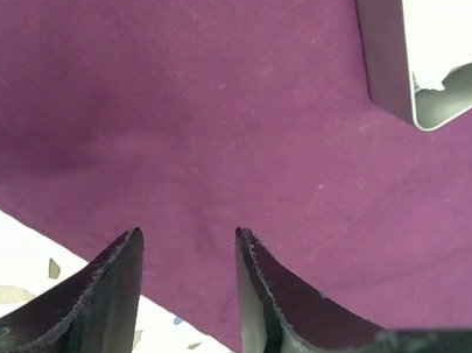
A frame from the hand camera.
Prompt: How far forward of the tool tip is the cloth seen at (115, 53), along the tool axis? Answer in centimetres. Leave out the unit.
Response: 5.8

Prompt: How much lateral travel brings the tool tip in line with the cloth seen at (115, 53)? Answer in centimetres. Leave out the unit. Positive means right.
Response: -2.7

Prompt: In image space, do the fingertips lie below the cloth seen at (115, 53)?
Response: yes

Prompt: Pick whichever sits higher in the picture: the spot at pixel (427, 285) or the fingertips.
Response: the fingertips

